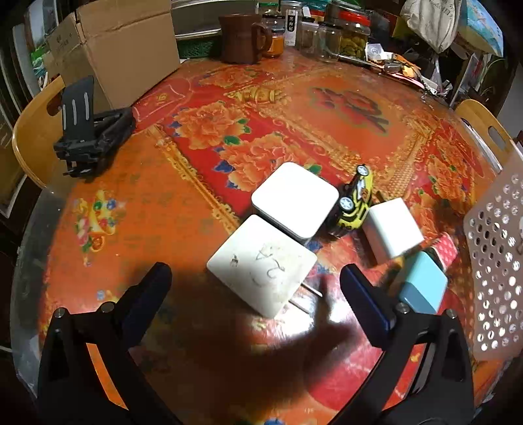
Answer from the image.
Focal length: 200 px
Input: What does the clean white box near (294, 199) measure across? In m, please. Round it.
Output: Around 0.05 m
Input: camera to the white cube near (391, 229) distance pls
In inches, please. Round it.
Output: Around 5 in
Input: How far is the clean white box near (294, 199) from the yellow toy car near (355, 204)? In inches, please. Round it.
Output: Around 2 in
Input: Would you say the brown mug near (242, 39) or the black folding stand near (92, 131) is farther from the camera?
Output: The brown mug
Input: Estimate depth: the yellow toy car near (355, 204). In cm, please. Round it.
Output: Around 13 cm
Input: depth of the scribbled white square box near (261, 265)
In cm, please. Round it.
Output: Around 12 cm
